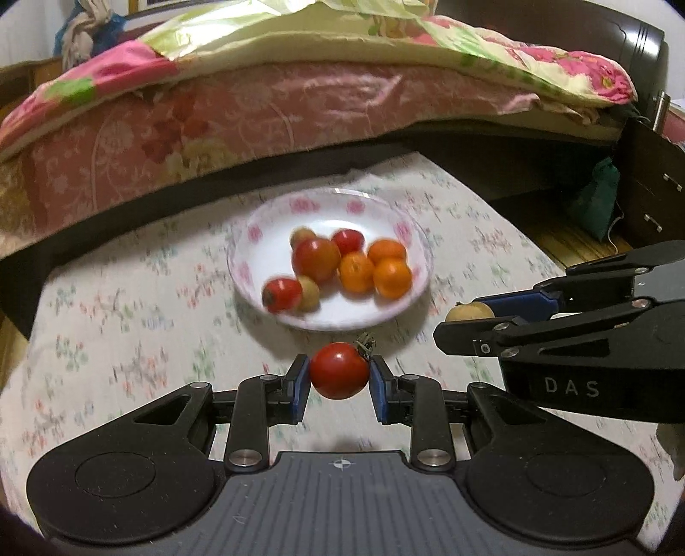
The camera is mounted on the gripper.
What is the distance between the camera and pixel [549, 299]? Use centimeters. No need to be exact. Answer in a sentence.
Looking through the camera, pixel [549, 299] is about 14 centimeters away.

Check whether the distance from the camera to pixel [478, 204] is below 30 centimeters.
no

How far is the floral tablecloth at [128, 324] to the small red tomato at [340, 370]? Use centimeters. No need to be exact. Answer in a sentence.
The small red tomato at [340, 370] lies at a distance from the floral tablecloth at [128, 324] of about 22 centimeters.

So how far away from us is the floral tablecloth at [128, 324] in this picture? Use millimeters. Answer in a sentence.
In this image, the depth of the floral tablecloth at [128, 324] is roughly 241 millimeters.

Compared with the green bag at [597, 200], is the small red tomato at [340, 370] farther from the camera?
no

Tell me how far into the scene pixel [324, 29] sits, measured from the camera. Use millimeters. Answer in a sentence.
Along the camera's viewing axis, pixel [324, 29] is 358 millimeters out.

